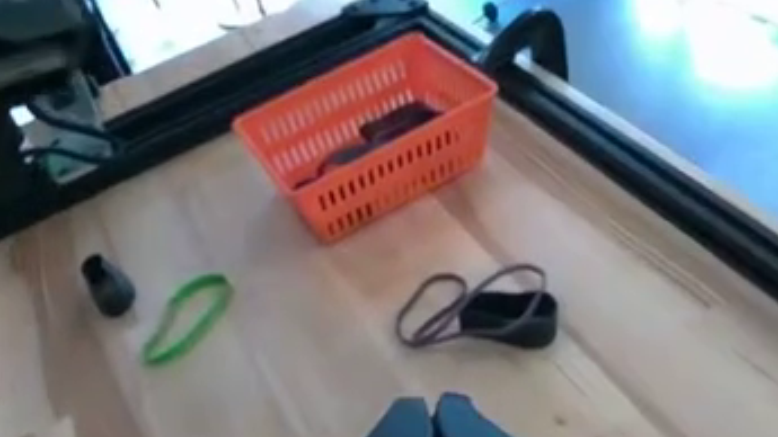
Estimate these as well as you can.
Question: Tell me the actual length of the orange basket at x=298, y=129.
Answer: 16.5cm

